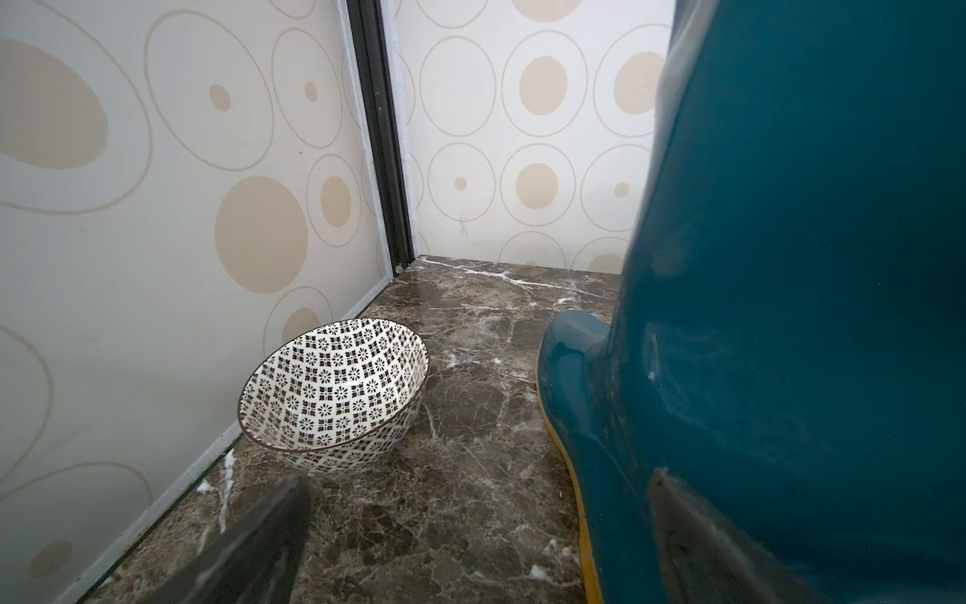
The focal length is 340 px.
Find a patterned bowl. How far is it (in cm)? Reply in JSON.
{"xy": [330, 397], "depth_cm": 26.8}
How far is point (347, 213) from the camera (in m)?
0.449
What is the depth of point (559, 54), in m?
0.396
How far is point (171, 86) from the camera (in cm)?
24.4
